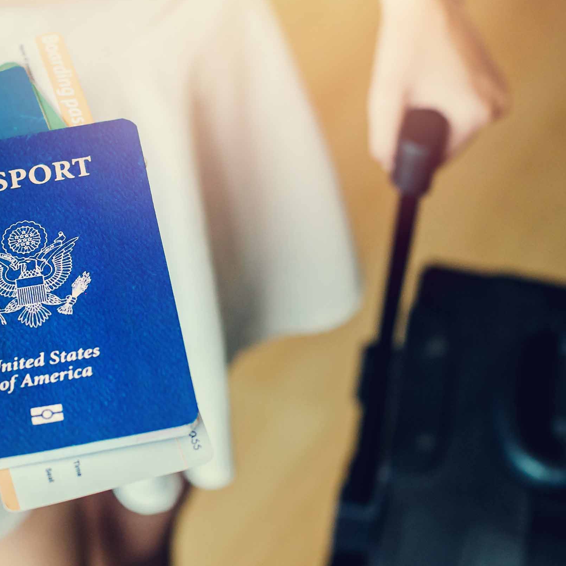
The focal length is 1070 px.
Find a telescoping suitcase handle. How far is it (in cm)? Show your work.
Location: (411, 188)
Endpoints: (382, 354), (427, 109)
Size in pixels = √((427 - 382)² + (354 - 109)²) = 249 px
True size ≈ 16.0 cm
Depth = focal length · true size / size in pixels = 1070 · 16.0 / 249 = 68.8 cm
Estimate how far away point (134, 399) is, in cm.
39.0
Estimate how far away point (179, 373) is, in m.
0.40
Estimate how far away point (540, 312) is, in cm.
96.5
